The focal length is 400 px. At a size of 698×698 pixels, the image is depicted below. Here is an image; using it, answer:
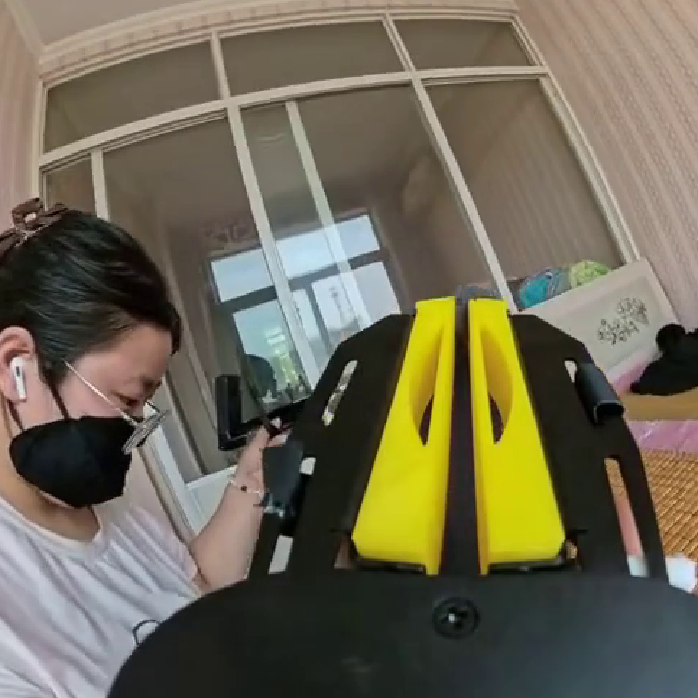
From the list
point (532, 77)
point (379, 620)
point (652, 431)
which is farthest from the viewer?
point (532, 77)

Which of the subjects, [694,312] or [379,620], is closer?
[379,620]

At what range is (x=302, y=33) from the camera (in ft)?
5.122

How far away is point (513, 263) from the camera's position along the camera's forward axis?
172.7 centimetres

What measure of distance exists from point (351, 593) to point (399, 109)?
1936 millimetres

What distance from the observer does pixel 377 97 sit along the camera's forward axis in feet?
5.290

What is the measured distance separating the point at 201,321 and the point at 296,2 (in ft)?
4.993

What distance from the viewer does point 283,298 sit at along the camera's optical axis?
1.541 metres

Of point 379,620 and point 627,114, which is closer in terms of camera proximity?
point 379,620

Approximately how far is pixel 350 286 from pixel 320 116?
751 millimetres

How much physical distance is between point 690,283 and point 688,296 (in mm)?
68

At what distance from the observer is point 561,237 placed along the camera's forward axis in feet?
5.779

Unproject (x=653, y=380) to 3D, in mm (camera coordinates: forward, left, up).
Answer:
(1244, -1137, -153)

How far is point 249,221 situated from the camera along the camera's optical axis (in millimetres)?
1542

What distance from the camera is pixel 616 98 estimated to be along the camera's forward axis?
1425 mm

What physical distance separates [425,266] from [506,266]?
15.67 inches

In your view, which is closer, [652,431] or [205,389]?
[652,431]

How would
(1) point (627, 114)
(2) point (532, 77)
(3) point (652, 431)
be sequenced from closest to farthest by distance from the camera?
(3) point (652, 431) < (1) point (627, 114) < (2) point (532, 77)

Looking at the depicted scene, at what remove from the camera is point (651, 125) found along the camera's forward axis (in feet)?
4.307

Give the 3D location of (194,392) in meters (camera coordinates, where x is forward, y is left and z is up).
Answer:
(1.549, 0.598, -0.171)

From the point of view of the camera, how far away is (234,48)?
150.9 centimetres

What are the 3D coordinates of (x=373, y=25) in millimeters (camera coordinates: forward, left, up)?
(1614, -27, 1573)

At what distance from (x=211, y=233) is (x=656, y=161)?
78.35 inches
